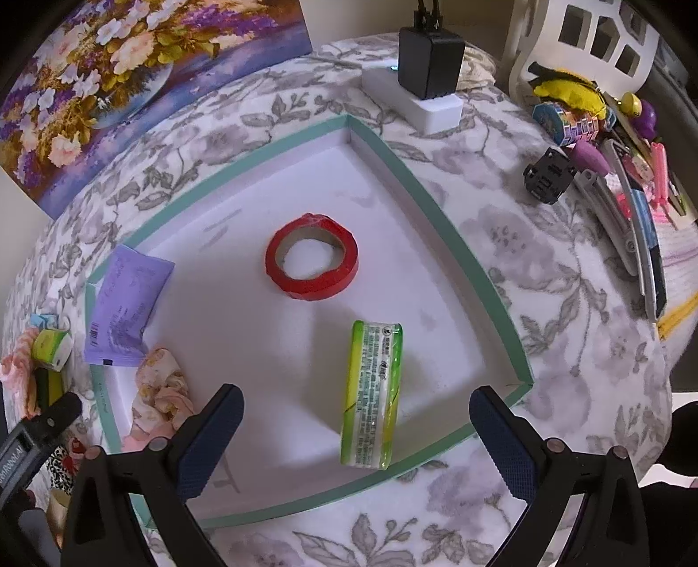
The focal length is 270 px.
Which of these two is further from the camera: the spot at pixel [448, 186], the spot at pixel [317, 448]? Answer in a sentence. Of the spot at pixel [448, 186] and the spot at pixel [317, 448], the one farther from the camera is the spot at pixel [448, 186].
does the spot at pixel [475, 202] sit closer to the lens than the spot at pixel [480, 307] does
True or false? False.
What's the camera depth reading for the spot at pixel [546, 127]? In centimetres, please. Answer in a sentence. The z-distance from the camera to the spot at pixel [546, 127] is 20.9 centimetres.
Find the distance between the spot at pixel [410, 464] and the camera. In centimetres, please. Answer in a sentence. From the viewpoint of this photo, the spot at pixel [410, 464] is 11.2 centimetres away.
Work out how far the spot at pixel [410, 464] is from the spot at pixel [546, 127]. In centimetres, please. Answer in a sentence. Taking depth into account, the spot at pixel [410, 464] and the spot at pixel [546, 127] are 34.5 centimetres apart.
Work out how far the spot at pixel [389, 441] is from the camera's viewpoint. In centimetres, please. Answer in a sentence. The estimated depth of the spot at pixel [389, 441] from the camera is 10.0 centimetres.
